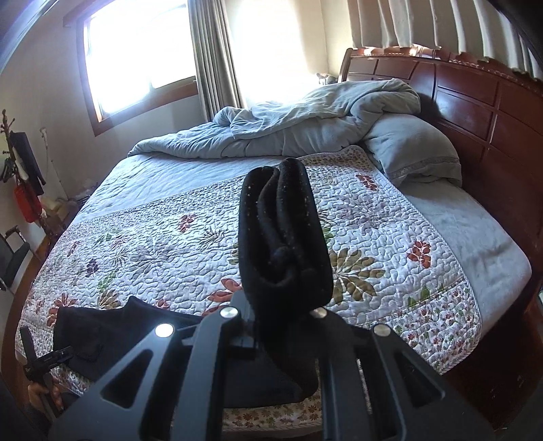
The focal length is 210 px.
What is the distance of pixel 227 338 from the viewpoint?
0.069m

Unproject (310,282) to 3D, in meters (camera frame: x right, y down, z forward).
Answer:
(0.014, 0.022, 0.074)

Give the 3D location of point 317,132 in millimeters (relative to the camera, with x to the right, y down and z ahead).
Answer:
(168, -342, 732)

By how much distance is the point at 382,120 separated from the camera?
65.8 centimetres

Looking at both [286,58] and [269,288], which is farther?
[286,58]

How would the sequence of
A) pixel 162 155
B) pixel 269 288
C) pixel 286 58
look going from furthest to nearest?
pixel 286 58 > pixel 162 155 > pixel 269 288

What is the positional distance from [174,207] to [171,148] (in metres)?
0.661

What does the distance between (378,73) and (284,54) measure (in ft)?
3.472

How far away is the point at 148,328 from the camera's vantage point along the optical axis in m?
0.324

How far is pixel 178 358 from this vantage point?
5.9 cm

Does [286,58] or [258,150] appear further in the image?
[286,58]

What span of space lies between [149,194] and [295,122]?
732 millimetres

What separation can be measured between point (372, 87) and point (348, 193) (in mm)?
575

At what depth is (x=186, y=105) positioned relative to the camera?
1.704 m

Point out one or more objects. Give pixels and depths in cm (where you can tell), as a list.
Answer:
- rumpled grey duvet (305, 118): 74.1 cm
- wooden headboard (475, 112)

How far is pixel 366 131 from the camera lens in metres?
0.690

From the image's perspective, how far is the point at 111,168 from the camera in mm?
1833

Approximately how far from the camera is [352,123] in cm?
69.2
